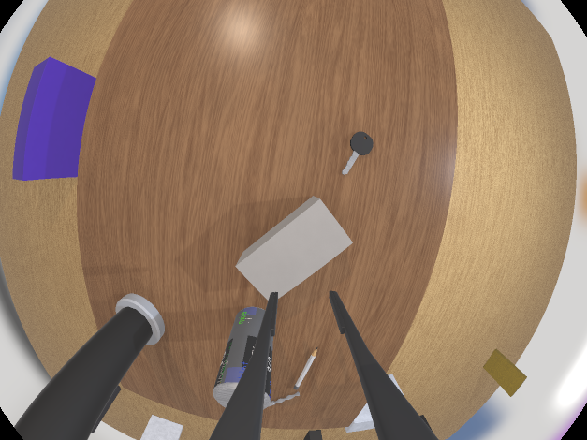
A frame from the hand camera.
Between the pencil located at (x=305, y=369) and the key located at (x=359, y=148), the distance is 32.8cm.
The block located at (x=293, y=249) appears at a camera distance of 20.7cm.
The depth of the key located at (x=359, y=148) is 23.4cm.
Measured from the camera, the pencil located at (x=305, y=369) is 28.5cm away.
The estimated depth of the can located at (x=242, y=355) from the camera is 17.4cm.
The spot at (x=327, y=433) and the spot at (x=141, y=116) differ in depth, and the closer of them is the spot at (x=141, y=116).
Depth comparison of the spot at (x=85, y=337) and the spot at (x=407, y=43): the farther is the spot at (x=85, y=337).
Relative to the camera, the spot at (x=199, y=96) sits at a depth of 21.7cm.
